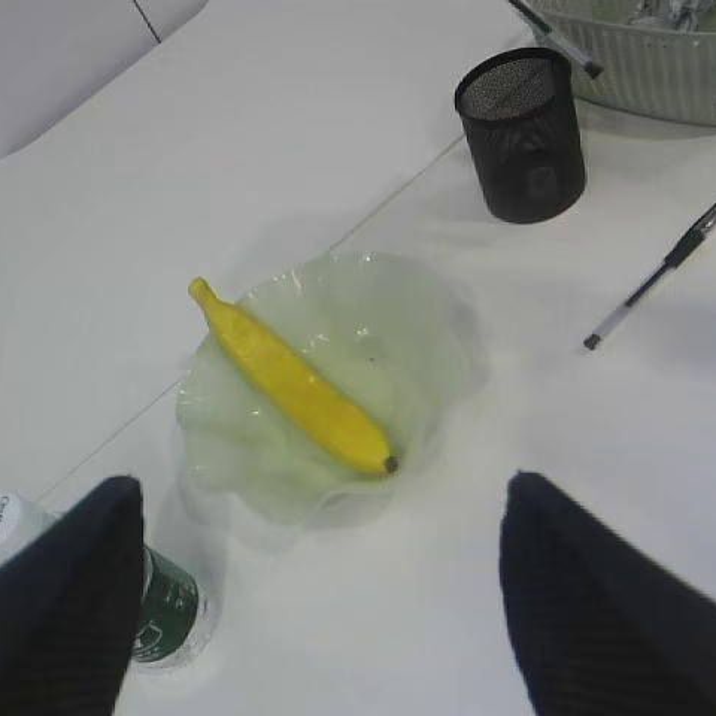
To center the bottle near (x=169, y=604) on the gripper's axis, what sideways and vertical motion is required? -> Go 8.6 centimeters left and 23.5 centimeters down.
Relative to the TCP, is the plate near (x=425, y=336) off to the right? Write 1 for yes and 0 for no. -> 1
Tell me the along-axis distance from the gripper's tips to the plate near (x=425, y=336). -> About 39.4 centimeters.
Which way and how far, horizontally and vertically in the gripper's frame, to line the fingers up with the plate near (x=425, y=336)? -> Move the gripper 8.1 centimeters right and 11.9 centimeters down.
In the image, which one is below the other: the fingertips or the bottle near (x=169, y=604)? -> In the image, the bottle near (x=169, y=604) is below the fingertips.
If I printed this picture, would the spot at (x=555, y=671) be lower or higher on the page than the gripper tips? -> In the picture, the spot at (x=555, y=671) appears lower than the gripper tips.
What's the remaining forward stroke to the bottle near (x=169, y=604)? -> I'd say 25.1 centimeters.
